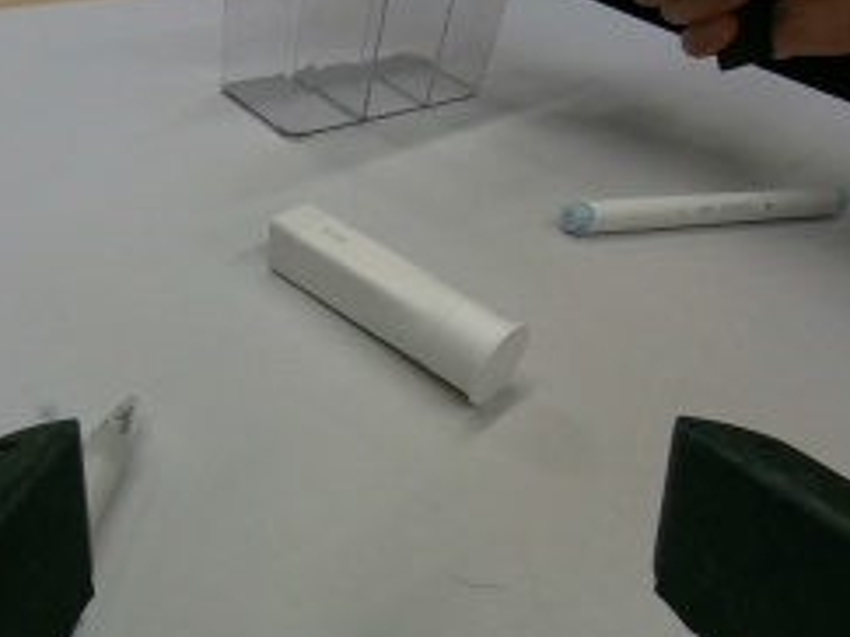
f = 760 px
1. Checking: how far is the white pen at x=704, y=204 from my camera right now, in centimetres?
Close to 31.6 centimetres.
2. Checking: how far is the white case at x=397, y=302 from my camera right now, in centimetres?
Close to 22.8 centimetres.
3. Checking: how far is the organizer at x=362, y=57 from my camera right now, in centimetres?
Close to 33.3 centimetres.
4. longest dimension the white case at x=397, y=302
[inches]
My estimate is 3.6 inches.
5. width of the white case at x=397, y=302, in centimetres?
My estimate is 2.4 centimetres.
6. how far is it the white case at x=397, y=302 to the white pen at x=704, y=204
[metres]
roughly 0.173 metres
